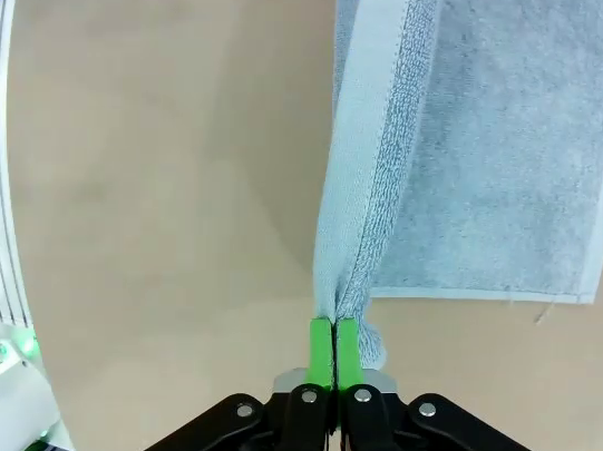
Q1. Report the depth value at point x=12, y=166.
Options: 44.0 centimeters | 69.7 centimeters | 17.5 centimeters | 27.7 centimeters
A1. 27.7 centimeters

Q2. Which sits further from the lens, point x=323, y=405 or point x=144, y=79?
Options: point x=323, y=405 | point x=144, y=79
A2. point x=144, y=79

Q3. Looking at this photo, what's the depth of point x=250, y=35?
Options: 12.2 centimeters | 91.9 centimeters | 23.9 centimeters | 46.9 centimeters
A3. 23.9 centimeters

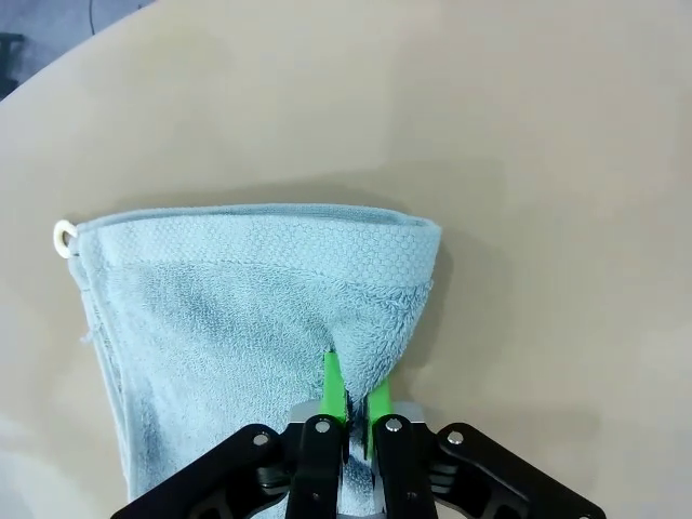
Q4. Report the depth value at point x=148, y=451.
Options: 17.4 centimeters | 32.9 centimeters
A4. 17.4 centimeters

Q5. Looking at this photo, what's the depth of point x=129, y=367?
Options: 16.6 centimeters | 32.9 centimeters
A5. 16.6 centimeters

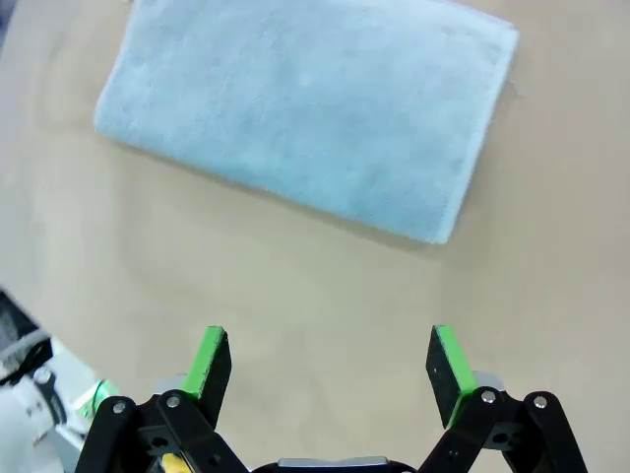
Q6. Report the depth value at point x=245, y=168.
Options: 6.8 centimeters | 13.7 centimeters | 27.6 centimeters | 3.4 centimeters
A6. 27.6 centimeters

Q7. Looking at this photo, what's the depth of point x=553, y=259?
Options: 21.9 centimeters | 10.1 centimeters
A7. 21.9 centimeters

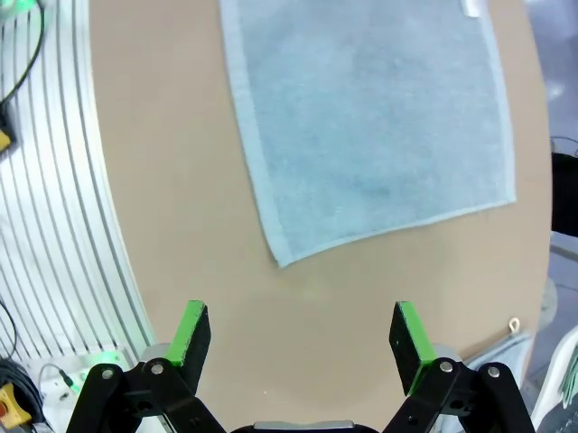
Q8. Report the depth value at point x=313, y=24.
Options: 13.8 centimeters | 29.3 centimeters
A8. 29.3 centimeters

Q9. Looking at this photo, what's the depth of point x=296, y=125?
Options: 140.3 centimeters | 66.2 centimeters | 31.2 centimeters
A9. 31.2 centimeters

